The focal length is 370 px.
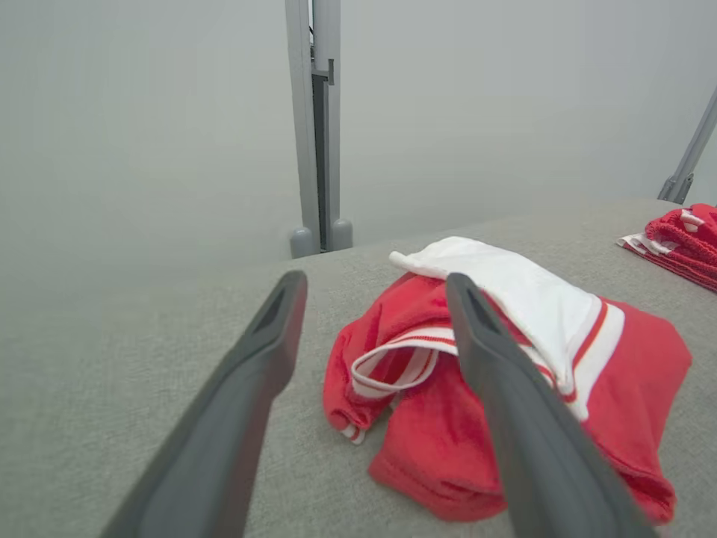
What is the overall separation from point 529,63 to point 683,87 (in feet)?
1.655

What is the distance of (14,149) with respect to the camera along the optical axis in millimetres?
434

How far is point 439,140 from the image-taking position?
0.631 meters

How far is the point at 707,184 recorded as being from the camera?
97.5 cm

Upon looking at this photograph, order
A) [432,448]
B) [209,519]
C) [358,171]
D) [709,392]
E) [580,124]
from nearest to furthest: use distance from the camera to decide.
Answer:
[209,519] < [432,448] < [709,392] < [358,171] < [580,124]

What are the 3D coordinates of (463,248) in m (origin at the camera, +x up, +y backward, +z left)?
(0.013, -0.231, -0.067)

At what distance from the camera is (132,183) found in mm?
500

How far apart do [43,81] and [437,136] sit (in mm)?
533

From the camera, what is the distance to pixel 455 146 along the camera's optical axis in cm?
64.8

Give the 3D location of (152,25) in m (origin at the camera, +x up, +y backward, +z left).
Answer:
(0.276, -0.415, 0.234)

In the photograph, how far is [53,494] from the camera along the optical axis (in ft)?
0.553

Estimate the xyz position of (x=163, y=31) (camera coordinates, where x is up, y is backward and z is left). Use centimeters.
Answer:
(27.3, -42.1, 22.4)

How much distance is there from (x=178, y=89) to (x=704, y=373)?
58.9 centimetres

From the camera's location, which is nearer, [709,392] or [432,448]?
[432,448]

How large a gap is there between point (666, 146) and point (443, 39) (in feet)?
2.495

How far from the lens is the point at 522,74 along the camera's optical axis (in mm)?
612

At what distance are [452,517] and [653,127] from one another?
1047 mm

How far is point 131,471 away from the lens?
177mm

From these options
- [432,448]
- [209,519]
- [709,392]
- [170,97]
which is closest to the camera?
[209,519]

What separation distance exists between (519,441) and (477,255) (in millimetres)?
161

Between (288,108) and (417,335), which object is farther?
(288,108)

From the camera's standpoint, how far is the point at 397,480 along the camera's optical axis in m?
0.163

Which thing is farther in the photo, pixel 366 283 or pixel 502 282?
pixel 366 283
